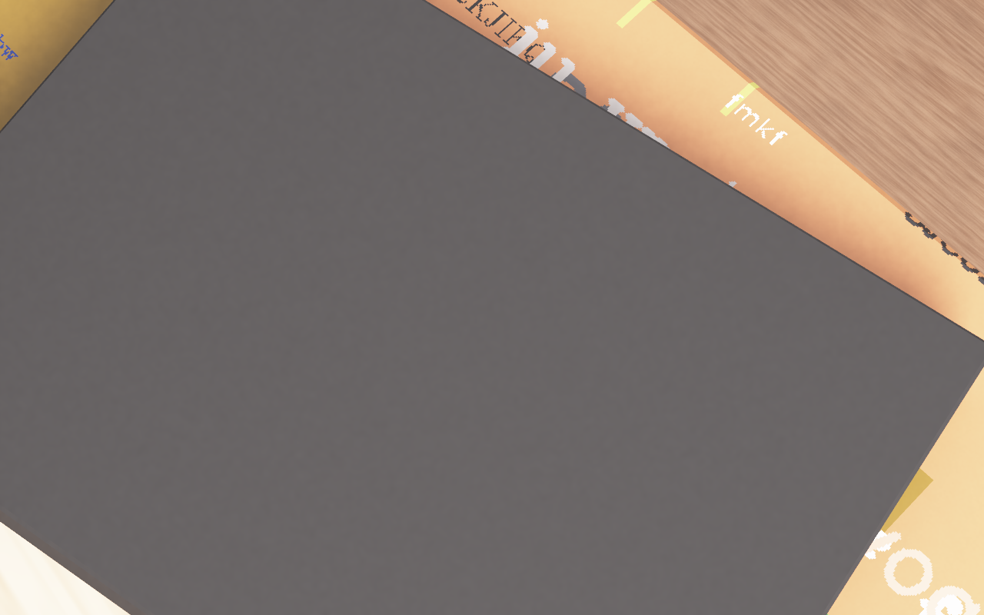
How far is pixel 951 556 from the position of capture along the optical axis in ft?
1.338

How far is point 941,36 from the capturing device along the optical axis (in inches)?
49.79

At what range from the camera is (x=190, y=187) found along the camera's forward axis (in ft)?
1.340

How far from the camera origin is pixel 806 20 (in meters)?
1.269

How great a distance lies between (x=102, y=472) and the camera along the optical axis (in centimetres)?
38.6

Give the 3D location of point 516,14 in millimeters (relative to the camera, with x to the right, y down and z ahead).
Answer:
(6, -68, 454)

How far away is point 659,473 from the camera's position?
386 millimetres

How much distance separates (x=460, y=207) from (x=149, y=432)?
79 mm

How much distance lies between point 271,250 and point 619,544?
94 mm

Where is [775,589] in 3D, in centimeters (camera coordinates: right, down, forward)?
(5.5, 5.4, 37.8)

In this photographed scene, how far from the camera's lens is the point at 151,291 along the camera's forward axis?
15.75 inches

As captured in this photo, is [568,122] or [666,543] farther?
[568,122]

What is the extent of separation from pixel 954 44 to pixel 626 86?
34.09 inches

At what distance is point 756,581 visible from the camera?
0.378 m

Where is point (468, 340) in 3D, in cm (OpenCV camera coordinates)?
(-0.5, 0.7, 39.6)

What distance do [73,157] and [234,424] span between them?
2.72 inches

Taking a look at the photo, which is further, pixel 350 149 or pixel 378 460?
pixel 350 149

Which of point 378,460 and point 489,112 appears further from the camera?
point 489,112

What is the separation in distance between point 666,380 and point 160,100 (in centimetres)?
12.3

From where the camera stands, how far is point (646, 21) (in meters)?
0.454

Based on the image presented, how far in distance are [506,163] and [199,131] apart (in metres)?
0.065
